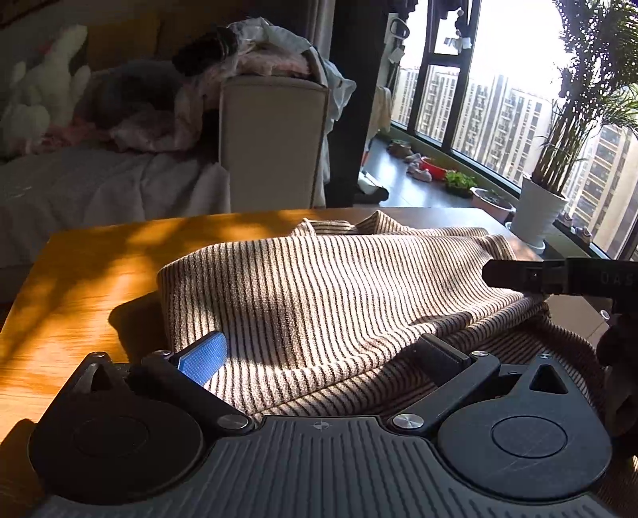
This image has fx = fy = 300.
Operator: Need depth of the spot at <393, 299> from the camera. Answer in centimetres. Reply in plain English.
Robot: The spot at <393, 299> appears at a camera distance of 16.9 centimetres.
Operator: Tell me how far into the scene the potted plant at <538, 211> sits, measured from the camera. Answer in centimetres. Reply in plain English.
Robot: The depth of the potted plant at <538, 211> is 135.7 centimetres.
Operator: How far into the scene is the wooden table at <91, 275>, counting from the camera? Answer in centimetres. Reply in plain English.
Robot: From the viewpoint of this photo, the wooden table at <91, 275> is 19.1 centimetres away.
Operator: From the camera's point of view, is the spot at <422, 124> or the spot at <260, 140> farther away? Reply in plain English.
Robot: In this photo, of the spot at <260, 140> and the spot at <422, 124>, the more distant one is the spot at <422, 124>.
